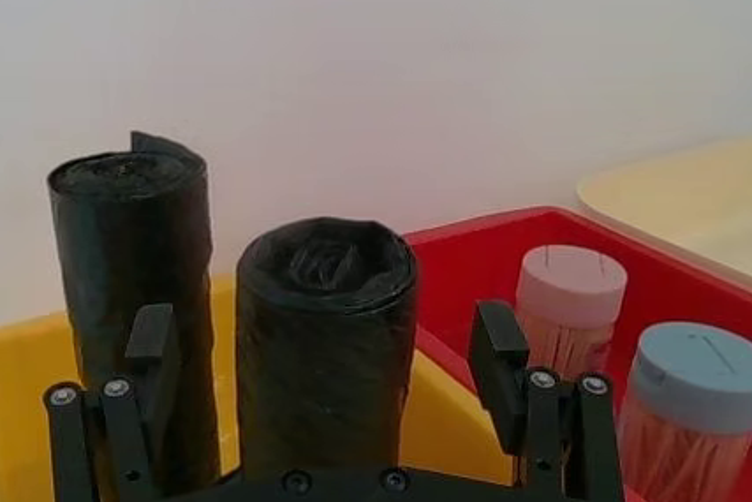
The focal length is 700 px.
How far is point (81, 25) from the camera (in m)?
0.340
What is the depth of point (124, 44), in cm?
35.3
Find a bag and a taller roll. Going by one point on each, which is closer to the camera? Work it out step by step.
Bag: at (324, 363), depth ≈ 14.9 cm
Taller roll: at (134, 277), depth ≈ 20.3 cm
Depths: 14.9 < 20.3
Closer to the camera: bag
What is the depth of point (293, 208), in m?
0.441
